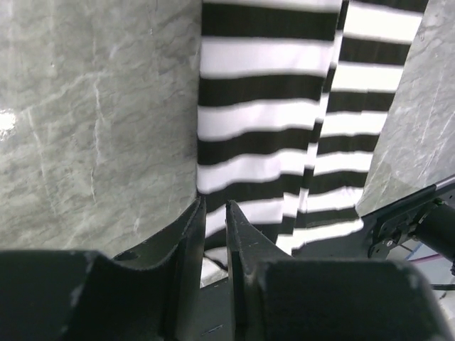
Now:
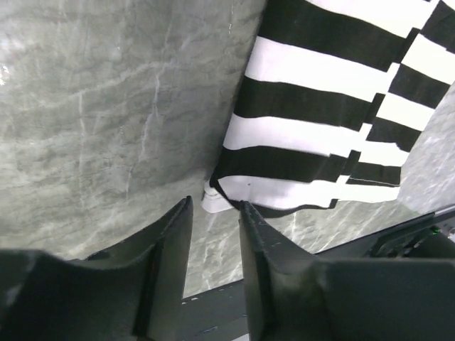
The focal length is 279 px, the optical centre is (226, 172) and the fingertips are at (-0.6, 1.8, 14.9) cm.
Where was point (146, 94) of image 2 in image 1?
[88, 103]
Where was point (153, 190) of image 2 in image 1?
[118, 190]
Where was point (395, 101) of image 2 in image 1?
[349, 72]
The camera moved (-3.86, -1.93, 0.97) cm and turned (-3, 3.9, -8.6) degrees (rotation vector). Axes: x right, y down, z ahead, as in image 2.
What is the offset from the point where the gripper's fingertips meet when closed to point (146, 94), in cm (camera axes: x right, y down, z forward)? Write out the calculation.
Match in image 1: (88, 103)
Lens distortion: small
With the camera's turn undone = (88, 103) rotated by (3, -3.9, 8.6) degrees = (75, 62)
Disparity in x = 75 - 146 = -71 px
Pixels from centre = 75 - 226 = -151 px
Depth = (focal length * move right - pixels from centre * move ahead) / disparity = (279 * (-3.86) - (-151) * 0.97) / (-71) = (-1076.94 - (-146.47)) / (-71) = -930.47 / (-71) = 13.1 cm
Right of the camera = (x - centre x) * depth / focal length = (146 - 226) * 13.1 / 279 = -3.8 cm
Down from the camera = (y - centre y) * depth / focal length = (94 - 172) * 13.1 / 279 = -3.7 cm
Offset = (right, down, depth) - fingertips = (-3.8, -3.7, 13.1) - (-0.6, 1.8, 14.9) = (-3.2, -5.5, -1.8) cm
Between the fingers? no
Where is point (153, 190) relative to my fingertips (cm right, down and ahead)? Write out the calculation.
Match in image 1: (118, 190)
Lens distortion: small
With the camera's turn undone = (118, 190) rotated by (3, -3.9, 8.6) degrees = (95, 157)
Disparity in x = 95 - 153 = -58 px
Pixels from centre = 95 - 226 = -131 px
Depth = (focal length * move right - pixels from centre * move ahead) / disparity = (279 * (-3.86) - (-131) * 0.97) / (-58) = (-1076.94 - (-127.07)) / (-58) = -949.87 / (-58) = 16.4 cm
Right of the camera = (x - centre x) * depth / focal length = (153 - 226) * 16.4 / 279 = -4.3 cm
Down from the camera = (y - centre y) * depth / focal length = (190 - 172) * 16.4 / 279 = 1.1 cm
Offset = (right, down, depth) - fingertips = (-4.3, 1.1, 16.4) - (-0.6, 1.8, 14.9) = (-3.7, -0.7, 1.5) cm
Between the fingers? maybe
